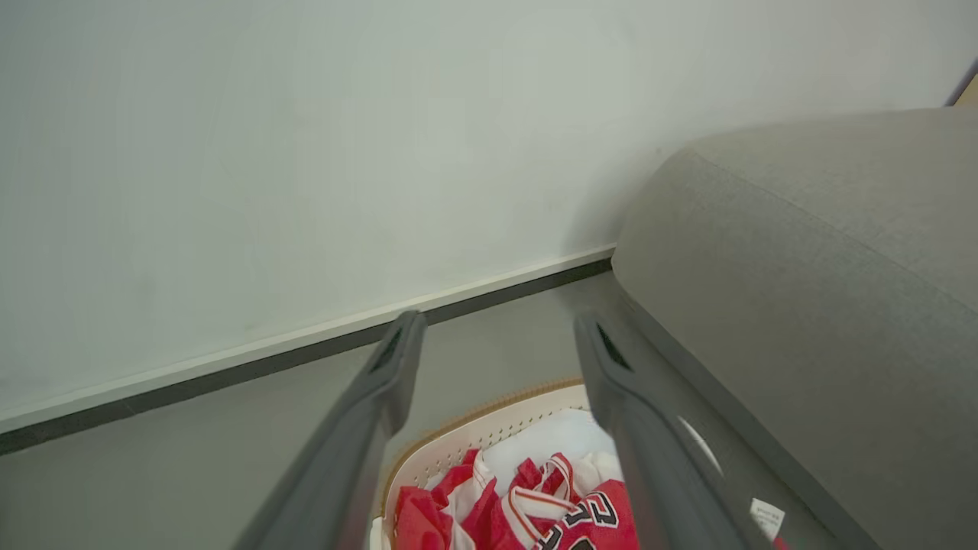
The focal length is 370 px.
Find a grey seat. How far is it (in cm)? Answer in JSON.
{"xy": [796, 260], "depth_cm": 36.9}
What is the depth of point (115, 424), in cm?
48.1
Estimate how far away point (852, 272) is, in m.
0.334
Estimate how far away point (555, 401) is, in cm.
42.4
